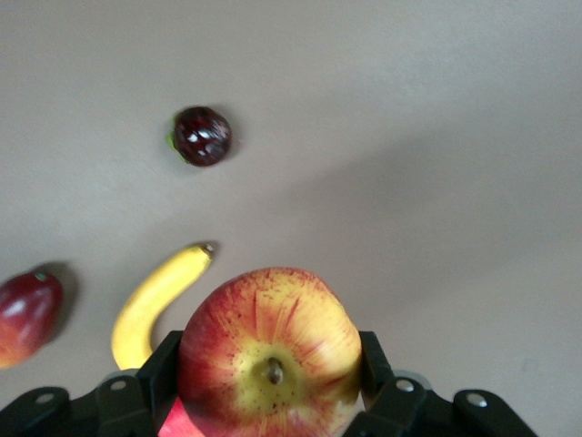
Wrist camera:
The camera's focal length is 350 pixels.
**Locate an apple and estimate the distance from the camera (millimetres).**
column 271, row 358, 123 millimeters

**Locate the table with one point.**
column 409, row 137

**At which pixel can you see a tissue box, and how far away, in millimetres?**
The camera can't see the tissue box from here.

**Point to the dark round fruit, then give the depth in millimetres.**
column 201, row 135, 340 millimeters

